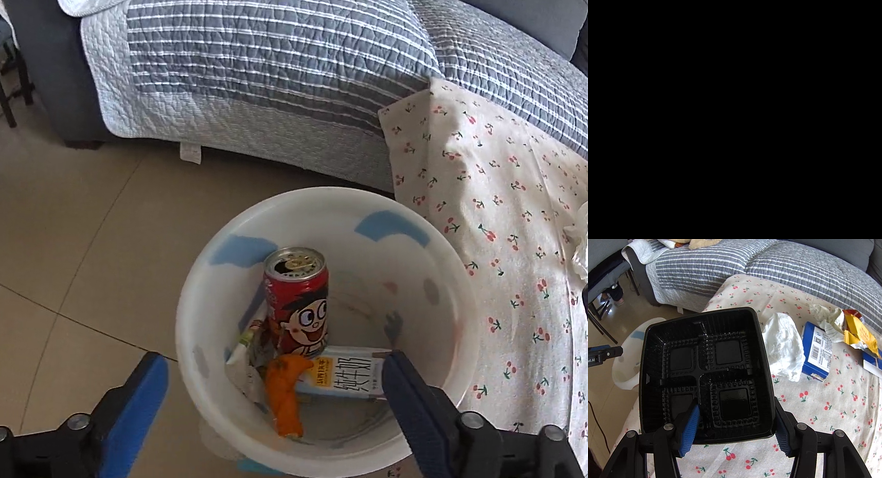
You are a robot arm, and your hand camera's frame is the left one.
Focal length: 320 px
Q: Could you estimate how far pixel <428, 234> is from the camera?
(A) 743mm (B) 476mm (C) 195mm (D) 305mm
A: (C)
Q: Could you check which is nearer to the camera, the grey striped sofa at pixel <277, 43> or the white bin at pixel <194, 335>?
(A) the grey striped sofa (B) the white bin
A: (B)
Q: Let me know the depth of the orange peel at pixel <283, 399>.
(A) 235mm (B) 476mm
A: (A)
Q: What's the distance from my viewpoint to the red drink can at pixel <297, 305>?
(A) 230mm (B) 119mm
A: (A)
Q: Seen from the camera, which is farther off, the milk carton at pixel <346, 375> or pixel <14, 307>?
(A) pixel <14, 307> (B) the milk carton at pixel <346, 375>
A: (A)
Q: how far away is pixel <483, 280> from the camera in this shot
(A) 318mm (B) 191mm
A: (B)
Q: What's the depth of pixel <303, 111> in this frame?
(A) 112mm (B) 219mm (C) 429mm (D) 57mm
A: (C)
